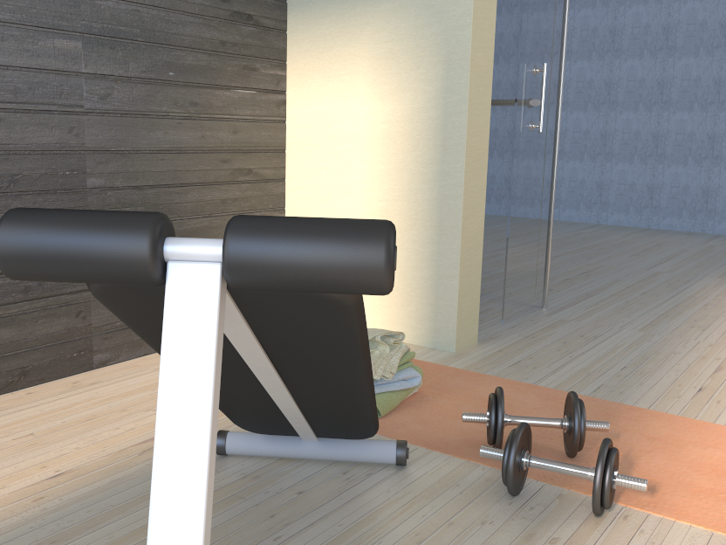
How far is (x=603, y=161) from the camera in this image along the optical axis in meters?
7.86

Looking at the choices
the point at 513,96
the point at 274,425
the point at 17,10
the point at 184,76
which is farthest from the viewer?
the point at 513,96

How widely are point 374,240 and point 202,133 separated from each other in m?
2.34

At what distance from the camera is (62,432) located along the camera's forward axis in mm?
2140

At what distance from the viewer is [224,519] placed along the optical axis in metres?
1.69

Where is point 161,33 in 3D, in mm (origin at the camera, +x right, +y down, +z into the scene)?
(-724, -858, 2773)

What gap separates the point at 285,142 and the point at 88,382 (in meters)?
1.39

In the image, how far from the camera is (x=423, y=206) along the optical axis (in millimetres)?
3060

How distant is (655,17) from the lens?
7.42 metres

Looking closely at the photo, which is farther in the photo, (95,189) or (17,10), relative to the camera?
(95,189)

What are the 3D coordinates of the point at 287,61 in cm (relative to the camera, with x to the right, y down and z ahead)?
(-33, -91, 335)

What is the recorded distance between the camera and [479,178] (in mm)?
3053

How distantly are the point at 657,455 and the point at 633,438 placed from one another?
0.39ft

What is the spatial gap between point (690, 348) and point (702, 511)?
1559 mm

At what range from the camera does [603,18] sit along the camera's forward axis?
769 centimetres

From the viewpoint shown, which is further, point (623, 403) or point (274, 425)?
point (623, 403)

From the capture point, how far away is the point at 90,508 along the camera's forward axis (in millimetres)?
1715

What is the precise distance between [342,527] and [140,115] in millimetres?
1716

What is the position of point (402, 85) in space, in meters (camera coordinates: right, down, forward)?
(0.16, -0.73, 3.04)

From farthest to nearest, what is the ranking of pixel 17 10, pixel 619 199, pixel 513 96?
pixel 619 199
pixel 513 96
pixel 17 10

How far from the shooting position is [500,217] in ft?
13.1

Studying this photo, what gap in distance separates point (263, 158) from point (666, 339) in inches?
75.0

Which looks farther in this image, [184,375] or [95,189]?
[95,189]
